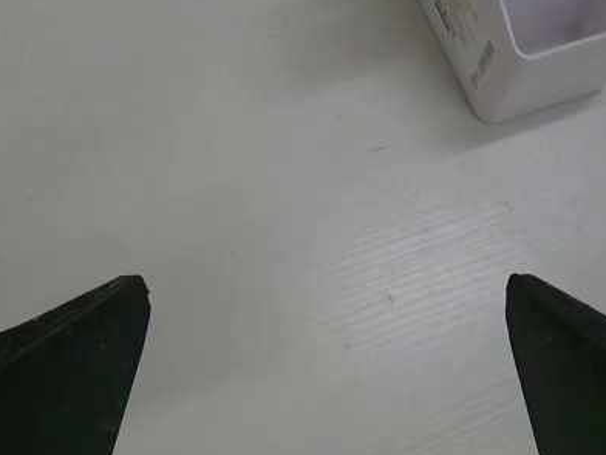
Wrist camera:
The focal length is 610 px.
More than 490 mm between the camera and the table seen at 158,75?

nope

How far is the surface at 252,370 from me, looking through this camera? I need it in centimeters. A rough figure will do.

The depth is 31 cm.

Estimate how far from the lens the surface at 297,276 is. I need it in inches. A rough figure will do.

About 13 in from the camera.

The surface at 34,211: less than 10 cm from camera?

nope

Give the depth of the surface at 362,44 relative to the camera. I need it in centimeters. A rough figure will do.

The depth is 37 cm.

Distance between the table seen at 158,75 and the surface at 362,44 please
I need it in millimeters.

That's roughly 125 mm.

